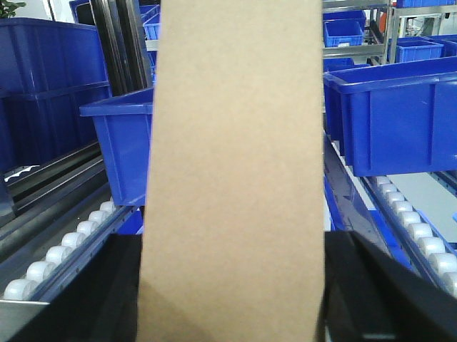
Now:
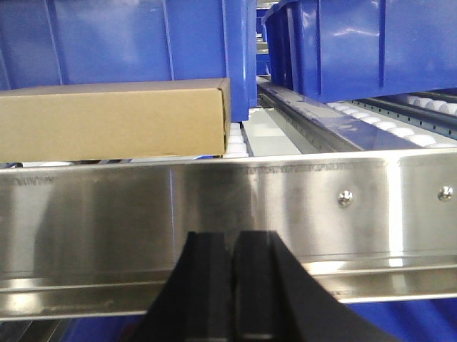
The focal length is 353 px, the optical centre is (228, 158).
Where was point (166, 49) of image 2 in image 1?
hidden
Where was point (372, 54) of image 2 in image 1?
[421, 137]
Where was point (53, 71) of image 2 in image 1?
hidden
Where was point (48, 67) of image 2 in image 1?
hidden
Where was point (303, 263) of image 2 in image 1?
out of view
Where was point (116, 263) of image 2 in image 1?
out of view
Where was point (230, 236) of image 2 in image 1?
out of view
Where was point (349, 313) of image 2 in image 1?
on the gripper
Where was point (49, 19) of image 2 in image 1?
hidden
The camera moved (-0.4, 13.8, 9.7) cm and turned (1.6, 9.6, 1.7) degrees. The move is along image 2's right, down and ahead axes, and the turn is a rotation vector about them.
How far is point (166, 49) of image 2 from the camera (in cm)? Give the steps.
Same point in image 1: hidden, so can't triangulate
Depth by eye ≈ 41.4 cm
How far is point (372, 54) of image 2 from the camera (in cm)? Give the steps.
Same point in image 1: (421, 137)
Lens distortion: small
Corrected for the turn = (421, 137) rotated by (-1.6, -9.6, -1.7) degrees = (349, 144)
Shift in y = 144 − 54 = 90 px
Pixels from centre = 144 − 158 = -14 px
Depth = (focal length × move down − pixels from centre × move ahead) / shift = (353 × 13.8 − (-14) × 9.7) / 90 = (4871.4 − (-135.8)) / 90 = 5007.2 / 90 = 55.6 cm
